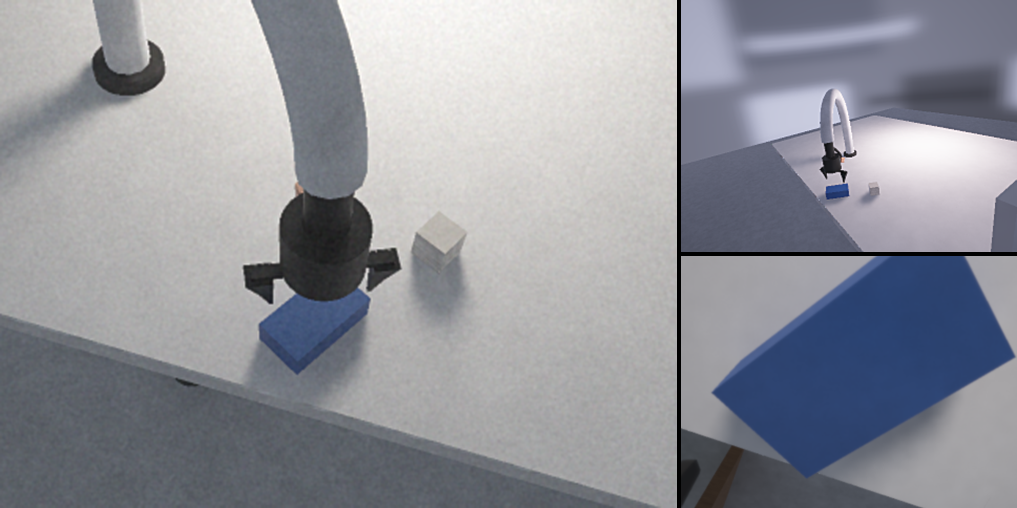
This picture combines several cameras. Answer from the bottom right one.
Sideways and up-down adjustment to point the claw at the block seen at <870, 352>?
Right by 0.2 centimeters; up by 1.6 centimeters.
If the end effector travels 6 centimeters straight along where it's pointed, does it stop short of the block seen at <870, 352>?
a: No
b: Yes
a
